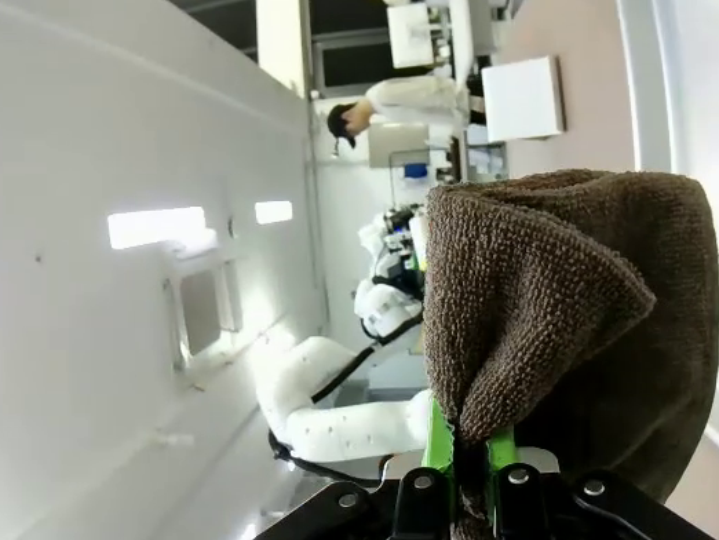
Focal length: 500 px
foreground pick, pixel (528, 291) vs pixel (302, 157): pixel (528, 291)
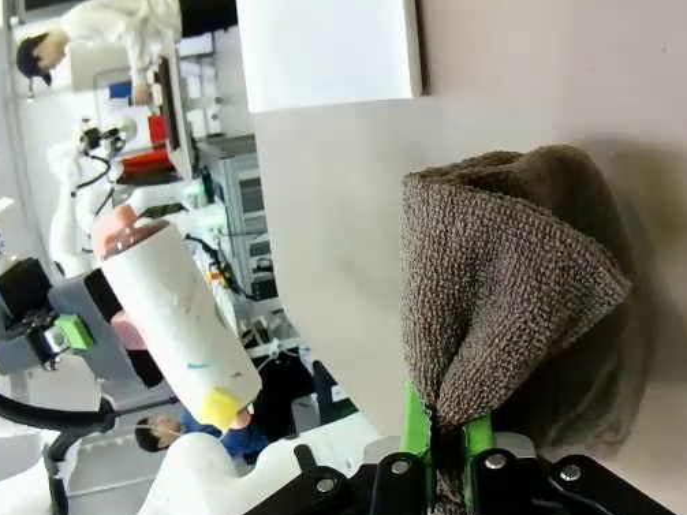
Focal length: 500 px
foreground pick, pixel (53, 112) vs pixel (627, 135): pixel (627, 135)
